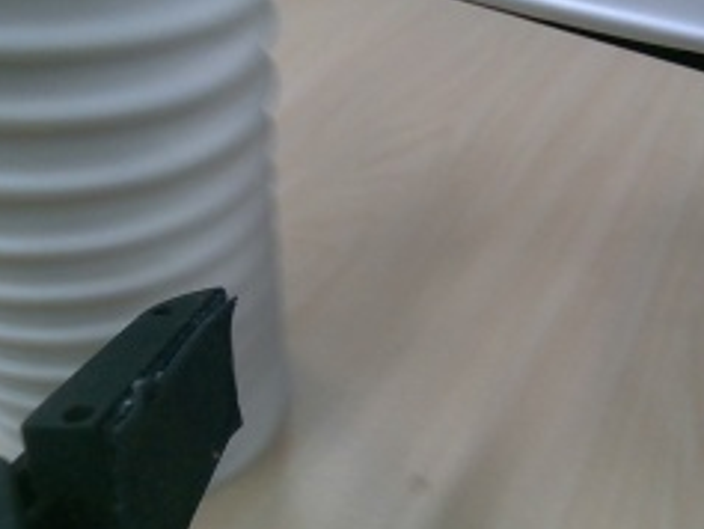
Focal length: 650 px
<question>point x=681, y=233 further than 0.1 metres from cam</question>
<answer>Yes.</answer>
<question>Quick one: point x=565, y=150 or point x=28, y=43, which is farther out from the camera?</question>
<answer>point x=565, y=150</answer>
<question>Compared to point x=1, y=361, how much farther from the lens is point x=295, y=447? I need it in metres.</question>
<answer>0.056</answer>
<question>Give the depth of point x=628, y=72 relative to the camera. I need it in metres.</question>
<answer>0.445</answer>
<question>what depth is point x=485, y=465 at
I need it in metres.</question>
<answer>0.199</answer>
<question>Let me check the distance from point x=681, y=233 to point x=1, y=361. I need it in metres.</question>
<answer>0.286</answer>
